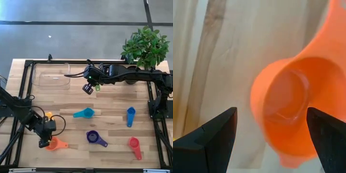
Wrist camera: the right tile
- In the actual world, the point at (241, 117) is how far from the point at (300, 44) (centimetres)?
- Around 10.0 centimetres.
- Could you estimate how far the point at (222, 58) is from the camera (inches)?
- Around 5.8 inches.
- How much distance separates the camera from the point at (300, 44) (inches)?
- Around 6.6 inches.
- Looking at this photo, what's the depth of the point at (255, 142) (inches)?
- Around 6.7 inches.
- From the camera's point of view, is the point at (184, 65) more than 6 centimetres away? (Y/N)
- Y.
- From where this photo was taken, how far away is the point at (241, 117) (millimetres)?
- Around 161 millimetres.
